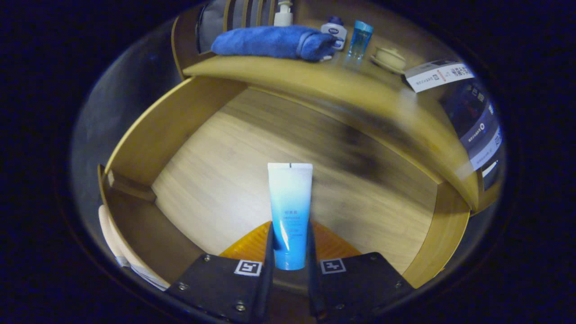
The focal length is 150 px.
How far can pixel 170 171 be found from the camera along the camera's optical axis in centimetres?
19.0

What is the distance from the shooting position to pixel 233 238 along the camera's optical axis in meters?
0.159

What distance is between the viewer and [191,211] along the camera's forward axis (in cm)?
16.8

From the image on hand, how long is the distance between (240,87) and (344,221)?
33.4 centimetres

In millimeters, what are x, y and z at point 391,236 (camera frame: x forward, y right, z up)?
(162, 150, -118)

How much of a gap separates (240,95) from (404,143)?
301mm

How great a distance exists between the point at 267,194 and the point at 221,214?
0.234 ft

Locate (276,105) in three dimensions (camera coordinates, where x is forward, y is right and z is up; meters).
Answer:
(0.252, -0.029, 0.133)

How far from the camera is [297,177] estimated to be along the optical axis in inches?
4.98

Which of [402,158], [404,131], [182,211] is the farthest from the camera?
[402,158]

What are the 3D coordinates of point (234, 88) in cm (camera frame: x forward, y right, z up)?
(23.7, -11.6, 18.1)

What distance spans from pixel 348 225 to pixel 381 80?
244 millimetres

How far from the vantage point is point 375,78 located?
5.68 inches

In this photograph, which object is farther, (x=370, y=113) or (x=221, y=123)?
(x=221, y=123)

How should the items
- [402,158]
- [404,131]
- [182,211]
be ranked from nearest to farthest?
[404,131]
[182,211]
[402,158]

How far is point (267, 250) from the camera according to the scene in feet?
0.285

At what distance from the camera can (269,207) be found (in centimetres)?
17.9

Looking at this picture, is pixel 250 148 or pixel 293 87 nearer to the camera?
pixel 293 87

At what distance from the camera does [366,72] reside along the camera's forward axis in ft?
0.505

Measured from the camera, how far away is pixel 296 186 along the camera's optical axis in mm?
126

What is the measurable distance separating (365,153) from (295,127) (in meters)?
0.125

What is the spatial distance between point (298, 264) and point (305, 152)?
167 mm

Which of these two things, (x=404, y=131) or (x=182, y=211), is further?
(x=182, y=211)
